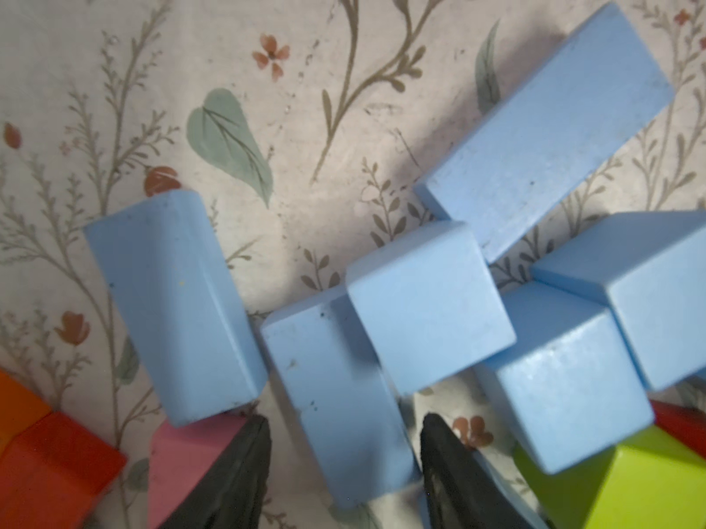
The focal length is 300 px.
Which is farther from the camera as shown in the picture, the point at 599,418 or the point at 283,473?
the point at 283,473

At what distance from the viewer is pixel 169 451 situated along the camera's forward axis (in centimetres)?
9.2

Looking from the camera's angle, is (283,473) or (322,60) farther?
(283,473)

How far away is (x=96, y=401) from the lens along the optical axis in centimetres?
10.2

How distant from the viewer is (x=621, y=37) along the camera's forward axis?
0.243 feet

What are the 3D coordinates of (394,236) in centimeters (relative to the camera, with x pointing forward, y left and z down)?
(9.3, -1.3, -0.8)

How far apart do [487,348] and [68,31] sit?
0.142 m

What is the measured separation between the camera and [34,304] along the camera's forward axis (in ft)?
0.319

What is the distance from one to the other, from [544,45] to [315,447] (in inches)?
5.17

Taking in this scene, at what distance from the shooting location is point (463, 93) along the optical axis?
0.287ft

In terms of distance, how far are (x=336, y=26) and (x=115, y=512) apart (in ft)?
0.561

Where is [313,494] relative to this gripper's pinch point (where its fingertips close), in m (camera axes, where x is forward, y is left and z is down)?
(0.012, 0.014, 0.028)

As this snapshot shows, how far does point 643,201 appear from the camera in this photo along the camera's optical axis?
9.3cm

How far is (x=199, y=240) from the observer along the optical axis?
0.085 metres

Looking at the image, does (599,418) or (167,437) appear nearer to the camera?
(599,418)

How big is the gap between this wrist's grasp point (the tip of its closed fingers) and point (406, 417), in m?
0.020

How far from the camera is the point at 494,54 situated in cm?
8.6

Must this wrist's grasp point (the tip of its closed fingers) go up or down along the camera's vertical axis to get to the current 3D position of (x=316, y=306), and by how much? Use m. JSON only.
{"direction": "up", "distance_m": 0.039}

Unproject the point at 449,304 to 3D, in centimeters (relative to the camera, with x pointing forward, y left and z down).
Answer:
(7.0, -2.3, 0.9)

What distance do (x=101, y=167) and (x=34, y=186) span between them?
22 millimetres

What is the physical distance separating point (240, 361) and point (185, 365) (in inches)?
0.66

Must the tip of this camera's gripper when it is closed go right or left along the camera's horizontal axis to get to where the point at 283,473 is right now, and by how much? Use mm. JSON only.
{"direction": "left", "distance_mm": 24}

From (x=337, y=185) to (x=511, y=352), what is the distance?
0.064m

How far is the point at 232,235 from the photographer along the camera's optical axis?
9.3cm

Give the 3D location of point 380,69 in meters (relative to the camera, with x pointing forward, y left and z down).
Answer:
(0.086, -0.008, -0.053)
